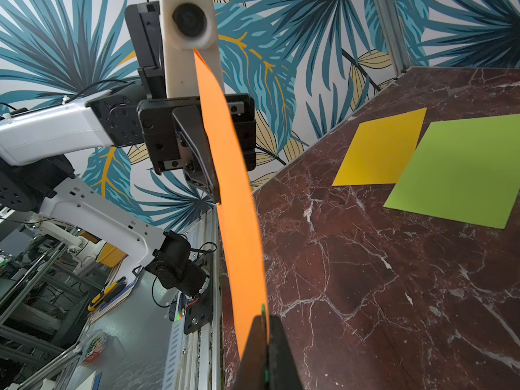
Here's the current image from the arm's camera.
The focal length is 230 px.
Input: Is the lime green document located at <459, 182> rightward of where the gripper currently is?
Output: Yep
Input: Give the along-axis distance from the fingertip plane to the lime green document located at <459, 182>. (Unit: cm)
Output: 25.8cm
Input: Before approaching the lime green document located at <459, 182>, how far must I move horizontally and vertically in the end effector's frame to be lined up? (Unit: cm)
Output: 29.4cm right, 4.5cm down
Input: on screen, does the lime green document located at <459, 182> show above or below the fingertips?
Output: Above
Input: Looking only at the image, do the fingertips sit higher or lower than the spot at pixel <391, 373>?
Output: Higher
